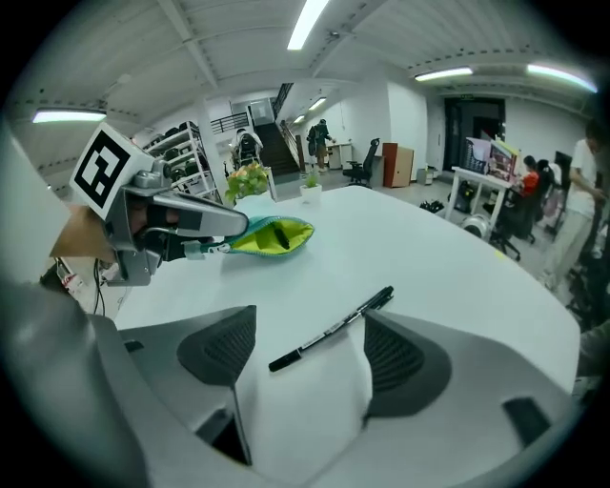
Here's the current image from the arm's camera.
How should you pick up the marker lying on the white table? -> Grip gently around its middle
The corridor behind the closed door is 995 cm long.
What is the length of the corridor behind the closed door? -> The corridor is 995 cm long.
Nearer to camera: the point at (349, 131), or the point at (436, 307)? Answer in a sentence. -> Depth-wise, of the point at (349, 131) and the point at (436, 307), the nearer is the point at (436, 307).
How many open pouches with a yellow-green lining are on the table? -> One
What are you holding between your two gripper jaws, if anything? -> Nothing is gripped yet
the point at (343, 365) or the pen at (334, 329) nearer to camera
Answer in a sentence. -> When the point at (343, 365) and the pen at (334, 329) are compared by distance to the camera, the closer is the point at (343, 365).
